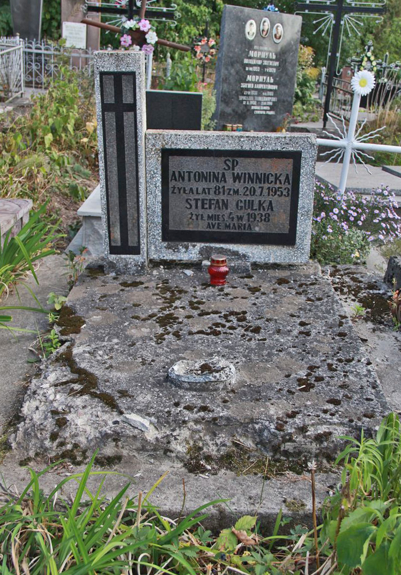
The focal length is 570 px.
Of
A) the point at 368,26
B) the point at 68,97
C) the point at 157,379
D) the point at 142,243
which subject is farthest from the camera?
the point at 368,26

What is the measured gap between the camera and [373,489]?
6.25 ft

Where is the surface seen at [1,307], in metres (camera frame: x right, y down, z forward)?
(-1.04, 0.11, 3.00)

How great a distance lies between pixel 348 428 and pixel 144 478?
2.74 ft

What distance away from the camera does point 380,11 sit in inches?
435

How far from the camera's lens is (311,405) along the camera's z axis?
7.97 feet

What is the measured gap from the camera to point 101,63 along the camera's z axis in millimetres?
3367

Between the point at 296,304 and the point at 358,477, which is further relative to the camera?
the point at 296,304

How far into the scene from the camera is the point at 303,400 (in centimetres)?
246

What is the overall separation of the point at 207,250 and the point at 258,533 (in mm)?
2169

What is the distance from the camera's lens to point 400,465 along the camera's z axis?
1.82m

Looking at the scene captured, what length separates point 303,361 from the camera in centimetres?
276

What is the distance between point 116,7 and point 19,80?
2.60 metres

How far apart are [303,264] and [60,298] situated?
5.32 ft

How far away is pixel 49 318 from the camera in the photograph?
3203mm

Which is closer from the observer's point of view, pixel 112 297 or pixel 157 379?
pixel 157 379

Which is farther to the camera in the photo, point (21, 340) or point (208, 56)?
point (208, 56)

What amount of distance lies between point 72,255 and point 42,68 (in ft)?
36.9

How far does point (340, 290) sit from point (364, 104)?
15.8 metres

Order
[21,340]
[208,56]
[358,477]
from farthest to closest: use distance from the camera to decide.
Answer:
1. [208,56]
2. [21,340]
3. [358,477]

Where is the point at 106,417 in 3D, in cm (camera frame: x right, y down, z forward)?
(-38, 53, 234)

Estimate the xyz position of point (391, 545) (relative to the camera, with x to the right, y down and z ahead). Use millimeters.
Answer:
(475, 640, 1422)

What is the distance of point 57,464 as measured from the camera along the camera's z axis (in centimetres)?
216
